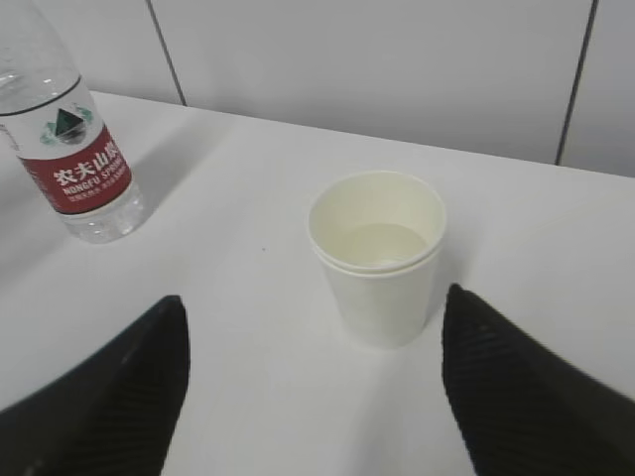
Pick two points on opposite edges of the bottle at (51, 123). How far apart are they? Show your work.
Actual span ≈ 6.3 cm
Opposite edges: (10, 145), (93, 101)
Span in pixels = √((93 − 10)² + (145 − 101)²) = 94 px
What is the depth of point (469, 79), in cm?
41.2
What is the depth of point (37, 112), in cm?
32.9
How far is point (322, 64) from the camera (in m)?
0.460
